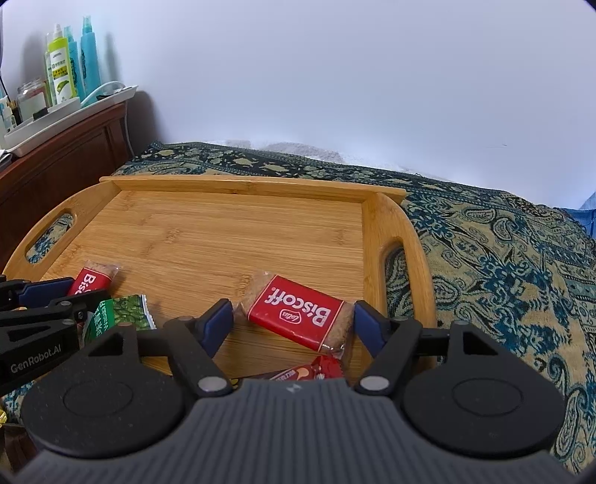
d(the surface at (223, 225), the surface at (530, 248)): 0.331 m
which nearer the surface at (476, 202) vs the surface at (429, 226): the surface at (429, 226)
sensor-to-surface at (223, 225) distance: 0.240 m
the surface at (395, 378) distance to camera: 0.058 m
